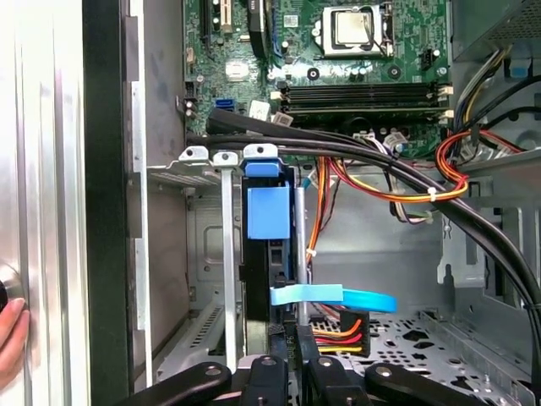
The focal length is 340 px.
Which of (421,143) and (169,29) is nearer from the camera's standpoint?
(169,29)

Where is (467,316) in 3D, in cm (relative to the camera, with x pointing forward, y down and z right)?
(28.8, 9.5, 17.2)

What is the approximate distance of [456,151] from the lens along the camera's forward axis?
288mm

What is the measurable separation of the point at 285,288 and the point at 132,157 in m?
0.10

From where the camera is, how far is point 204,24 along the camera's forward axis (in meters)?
0.31

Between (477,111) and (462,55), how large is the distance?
0.05 meters

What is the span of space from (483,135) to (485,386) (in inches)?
7.26

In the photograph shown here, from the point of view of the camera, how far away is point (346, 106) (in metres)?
0.29

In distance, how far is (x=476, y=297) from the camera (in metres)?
0.27

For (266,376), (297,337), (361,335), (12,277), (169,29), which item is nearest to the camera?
(266,376)

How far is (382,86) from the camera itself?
0.30 metres

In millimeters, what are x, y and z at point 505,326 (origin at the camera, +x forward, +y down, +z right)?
(238, 86, 169)

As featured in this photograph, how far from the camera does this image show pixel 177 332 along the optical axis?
0.864 ft

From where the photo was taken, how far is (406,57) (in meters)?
0.31

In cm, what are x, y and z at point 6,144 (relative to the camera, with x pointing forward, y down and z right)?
(33.2, -6.3, -26.6)

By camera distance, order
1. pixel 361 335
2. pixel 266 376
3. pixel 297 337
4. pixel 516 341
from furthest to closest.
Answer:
pixel 516 341, pixel 361 335, pixel 297 337, pixel 266 376

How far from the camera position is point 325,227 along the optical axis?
1.059 feet

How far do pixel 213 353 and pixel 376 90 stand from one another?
0.25 m

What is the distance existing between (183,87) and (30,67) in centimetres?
16.6

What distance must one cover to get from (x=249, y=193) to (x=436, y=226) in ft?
0.75

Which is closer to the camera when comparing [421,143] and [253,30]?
[253,30]

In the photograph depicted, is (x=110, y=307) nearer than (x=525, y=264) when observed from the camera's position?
Yes

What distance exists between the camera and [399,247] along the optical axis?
0.32m
